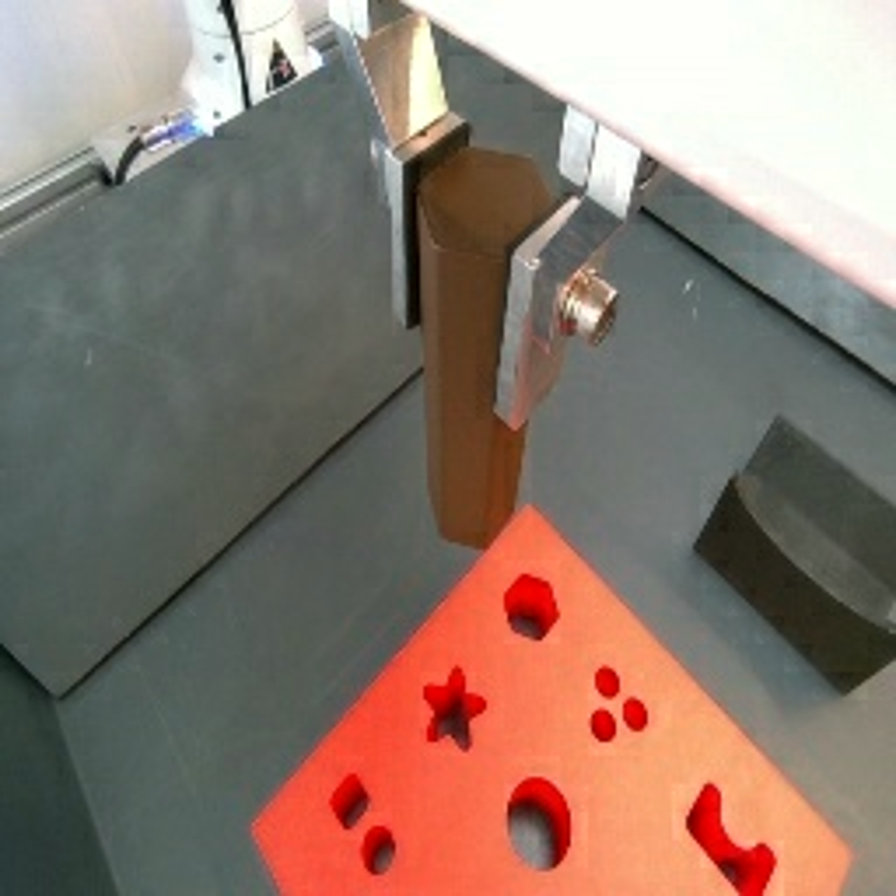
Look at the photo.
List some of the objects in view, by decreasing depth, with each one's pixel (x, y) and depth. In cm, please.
dark gray block: [803, 540]; 41.5 cm
red board with holes: [530, 736]; 31.6 cm

